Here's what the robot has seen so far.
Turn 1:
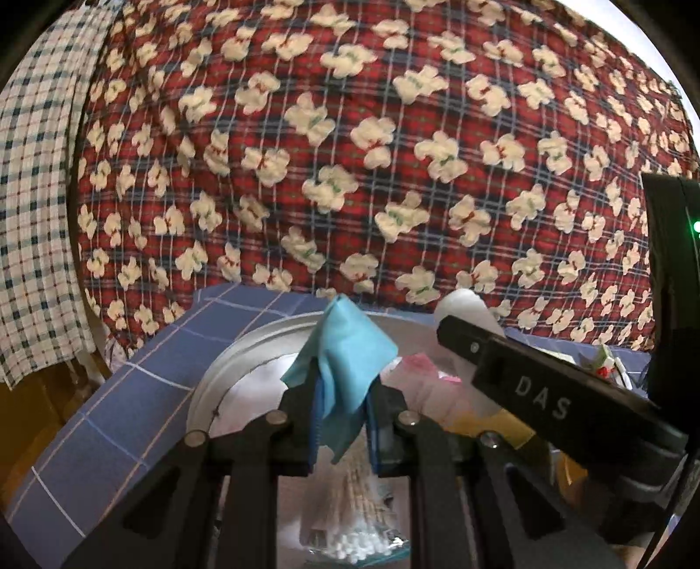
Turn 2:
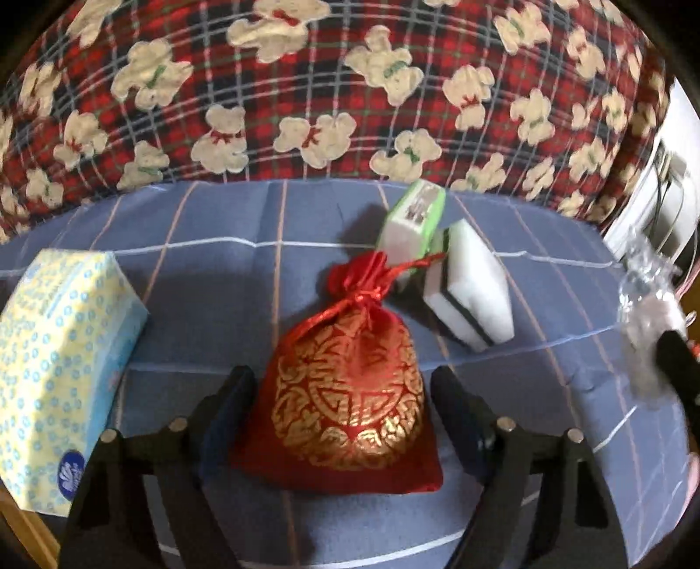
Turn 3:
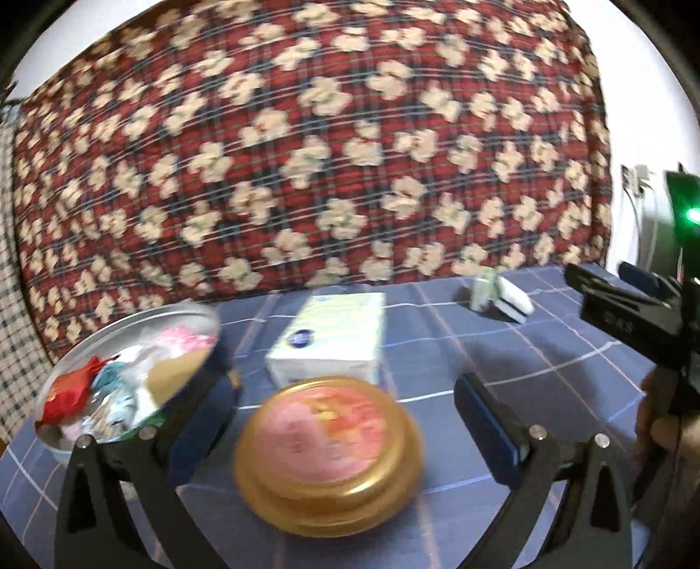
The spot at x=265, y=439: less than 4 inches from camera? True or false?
false

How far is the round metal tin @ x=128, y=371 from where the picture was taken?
about 8.0 inches

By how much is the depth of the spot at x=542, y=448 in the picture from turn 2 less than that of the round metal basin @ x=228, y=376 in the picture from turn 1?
6.1 inches

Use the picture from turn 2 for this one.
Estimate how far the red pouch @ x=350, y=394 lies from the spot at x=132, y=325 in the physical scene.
about 4.7 inches

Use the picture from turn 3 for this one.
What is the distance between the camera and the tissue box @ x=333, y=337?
about 9.2 inches

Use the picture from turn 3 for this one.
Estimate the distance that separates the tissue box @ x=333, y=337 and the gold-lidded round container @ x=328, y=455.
about 4.7 inches

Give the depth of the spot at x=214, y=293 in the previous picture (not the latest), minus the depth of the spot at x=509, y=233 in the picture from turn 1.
-8.0 inches

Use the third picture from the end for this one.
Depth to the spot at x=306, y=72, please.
about 11.0 inches

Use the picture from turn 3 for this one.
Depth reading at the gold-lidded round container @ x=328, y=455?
about 4.9 inches

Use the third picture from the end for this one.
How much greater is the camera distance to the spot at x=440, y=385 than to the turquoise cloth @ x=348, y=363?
about 4.6 inches

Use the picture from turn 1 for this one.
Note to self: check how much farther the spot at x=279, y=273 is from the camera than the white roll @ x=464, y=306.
about 12.1 inches

